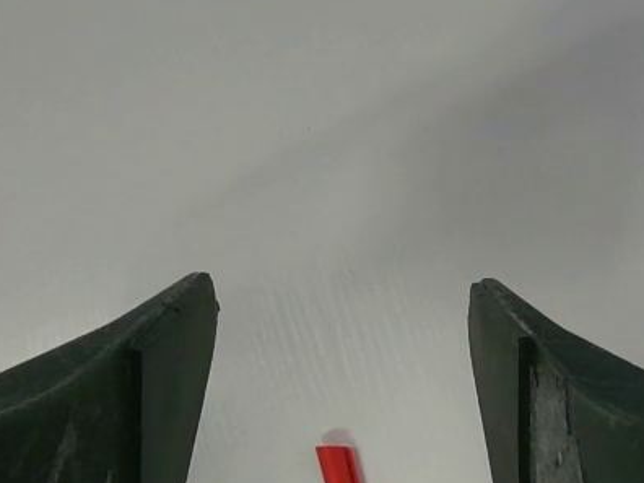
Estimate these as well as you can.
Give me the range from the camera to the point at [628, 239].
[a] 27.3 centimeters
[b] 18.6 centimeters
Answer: a
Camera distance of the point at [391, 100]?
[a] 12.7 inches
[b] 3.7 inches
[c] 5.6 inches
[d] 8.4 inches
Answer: a
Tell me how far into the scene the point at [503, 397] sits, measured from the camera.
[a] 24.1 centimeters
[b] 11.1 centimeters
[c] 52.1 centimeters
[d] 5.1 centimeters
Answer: b
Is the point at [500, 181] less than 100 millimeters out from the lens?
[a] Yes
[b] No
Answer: b
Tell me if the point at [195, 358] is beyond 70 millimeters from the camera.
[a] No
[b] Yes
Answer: b
